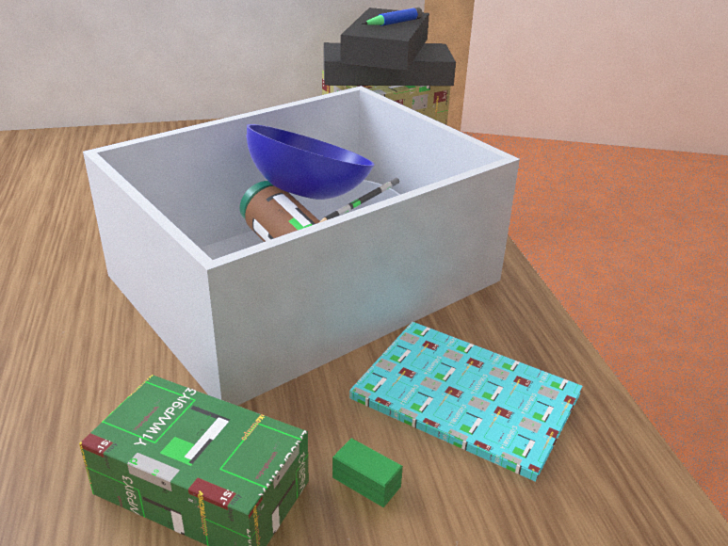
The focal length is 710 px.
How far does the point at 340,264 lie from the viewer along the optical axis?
71.8 centimetres

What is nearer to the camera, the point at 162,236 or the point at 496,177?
the point at 162,236

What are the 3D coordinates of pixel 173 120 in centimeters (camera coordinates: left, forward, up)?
(35.6, 133.4, 28.7)

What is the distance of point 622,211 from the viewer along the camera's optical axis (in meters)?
2.700

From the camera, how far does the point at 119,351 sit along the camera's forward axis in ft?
2.567

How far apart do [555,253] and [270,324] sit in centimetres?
189.3

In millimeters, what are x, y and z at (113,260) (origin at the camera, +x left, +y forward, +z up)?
(302, 859, 15)

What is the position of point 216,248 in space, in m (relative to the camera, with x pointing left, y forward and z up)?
(0.199, 0.958, 0.032)

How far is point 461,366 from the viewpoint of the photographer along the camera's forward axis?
76.1cm

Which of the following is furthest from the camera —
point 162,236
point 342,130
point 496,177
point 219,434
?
point 342,130

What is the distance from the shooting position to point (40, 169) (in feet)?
3.770

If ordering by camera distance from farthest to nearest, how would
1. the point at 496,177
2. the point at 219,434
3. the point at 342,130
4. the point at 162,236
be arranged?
the point at 342,130, the point at 496,177, the point at 162,236, the point at 219,434

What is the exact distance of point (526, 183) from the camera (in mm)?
2878

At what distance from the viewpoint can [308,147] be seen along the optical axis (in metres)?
0.942

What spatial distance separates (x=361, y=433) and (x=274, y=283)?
168 millimetres

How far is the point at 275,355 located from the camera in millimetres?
720

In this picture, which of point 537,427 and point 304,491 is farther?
point 537,427

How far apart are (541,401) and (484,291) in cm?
20.9

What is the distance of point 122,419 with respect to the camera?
0.610 meters

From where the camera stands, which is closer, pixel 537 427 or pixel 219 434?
pixel 219 434

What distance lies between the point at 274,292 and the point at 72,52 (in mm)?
800

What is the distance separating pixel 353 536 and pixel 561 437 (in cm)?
23.2

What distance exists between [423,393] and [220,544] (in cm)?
25.0
